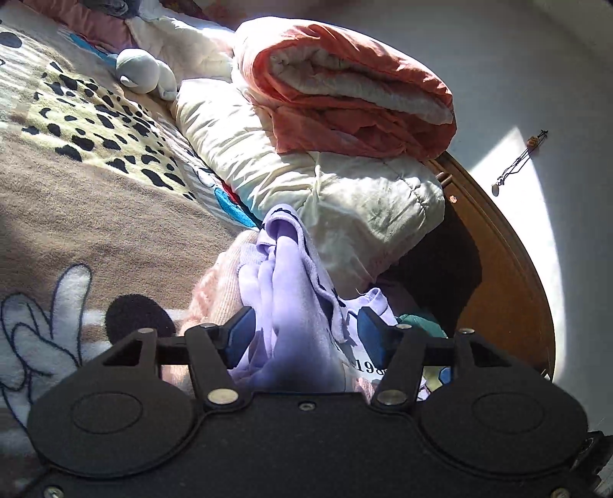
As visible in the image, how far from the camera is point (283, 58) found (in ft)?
1.468

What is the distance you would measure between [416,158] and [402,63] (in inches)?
9.44

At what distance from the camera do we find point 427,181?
59.9 cm

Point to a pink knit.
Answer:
(215, 291)

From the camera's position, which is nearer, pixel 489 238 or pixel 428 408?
pixel 428 408

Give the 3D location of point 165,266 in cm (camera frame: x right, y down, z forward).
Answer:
(-12.9, 1.8, 23.6)

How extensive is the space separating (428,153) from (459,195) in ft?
0.833

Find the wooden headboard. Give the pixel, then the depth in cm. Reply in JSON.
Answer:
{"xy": [510, 261], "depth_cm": 75.2}

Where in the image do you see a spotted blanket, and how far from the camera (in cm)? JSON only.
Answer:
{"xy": [84, 126], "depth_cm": 24.1}

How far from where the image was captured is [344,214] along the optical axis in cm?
46.6

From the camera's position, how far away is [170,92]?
0.551 m

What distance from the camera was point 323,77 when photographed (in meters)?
0.497

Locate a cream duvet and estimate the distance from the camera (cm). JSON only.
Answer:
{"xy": [326, 180], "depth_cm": 47.9}

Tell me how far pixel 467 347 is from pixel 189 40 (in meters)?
0.927

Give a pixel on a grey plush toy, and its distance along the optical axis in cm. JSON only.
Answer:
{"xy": [142, 73], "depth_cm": 43.4}

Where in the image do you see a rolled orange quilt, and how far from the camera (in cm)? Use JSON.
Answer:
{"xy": [353, 88], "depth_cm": 51.7}

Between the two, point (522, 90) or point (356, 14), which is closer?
point (522, 90)

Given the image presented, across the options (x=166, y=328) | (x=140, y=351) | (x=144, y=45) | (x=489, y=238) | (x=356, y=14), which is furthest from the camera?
(x=356, y=14)

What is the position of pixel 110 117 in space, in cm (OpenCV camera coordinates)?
(-28.5, -18.6, 30.5)

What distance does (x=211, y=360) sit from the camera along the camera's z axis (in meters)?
0.076

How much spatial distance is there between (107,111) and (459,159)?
106.8cm

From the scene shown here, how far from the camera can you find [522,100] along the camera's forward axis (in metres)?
0.830

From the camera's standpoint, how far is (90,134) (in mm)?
246
